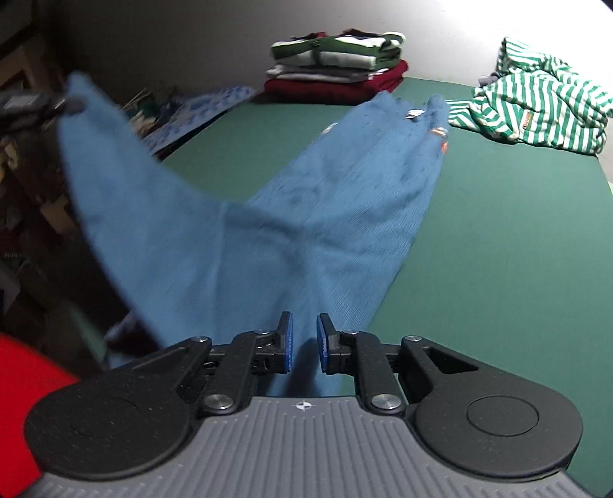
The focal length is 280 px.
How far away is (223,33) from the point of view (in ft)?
2.268

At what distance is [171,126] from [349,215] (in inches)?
26.00

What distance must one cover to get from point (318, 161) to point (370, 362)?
29.2 cm

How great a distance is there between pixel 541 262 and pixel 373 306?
6.87 inches

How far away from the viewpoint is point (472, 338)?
0.179m

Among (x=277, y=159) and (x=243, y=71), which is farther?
(x=243, y=71)

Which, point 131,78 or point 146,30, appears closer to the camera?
point 146,30

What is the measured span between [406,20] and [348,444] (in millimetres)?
726

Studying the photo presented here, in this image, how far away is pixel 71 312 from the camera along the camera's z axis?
27.4cm

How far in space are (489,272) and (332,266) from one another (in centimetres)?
14.0

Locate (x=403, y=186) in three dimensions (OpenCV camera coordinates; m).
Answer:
(0.099, -0.061, 0.269)

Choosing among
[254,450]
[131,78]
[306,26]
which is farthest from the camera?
[131,78]

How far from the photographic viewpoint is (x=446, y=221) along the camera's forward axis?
0.843ft

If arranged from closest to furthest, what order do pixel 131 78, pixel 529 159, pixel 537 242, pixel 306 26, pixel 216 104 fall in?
pixel 537 242
pixel 529 159
pixel 306 26
pixel 216 104
pixel 131 78

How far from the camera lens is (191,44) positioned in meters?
0.765

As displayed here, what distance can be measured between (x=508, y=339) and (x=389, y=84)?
51.0cm

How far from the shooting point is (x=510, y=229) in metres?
0.233

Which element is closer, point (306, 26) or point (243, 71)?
point (306, 26)

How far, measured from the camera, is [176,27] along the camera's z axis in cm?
72.2

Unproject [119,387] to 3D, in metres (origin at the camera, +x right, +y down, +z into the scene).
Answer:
(-0.044, 0.033, 0.051)

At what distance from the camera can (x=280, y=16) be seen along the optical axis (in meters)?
0.583

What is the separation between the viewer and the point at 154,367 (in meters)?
0.066

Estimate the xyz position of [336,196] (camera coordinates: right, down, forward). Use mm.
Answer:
(30, -49, 270)
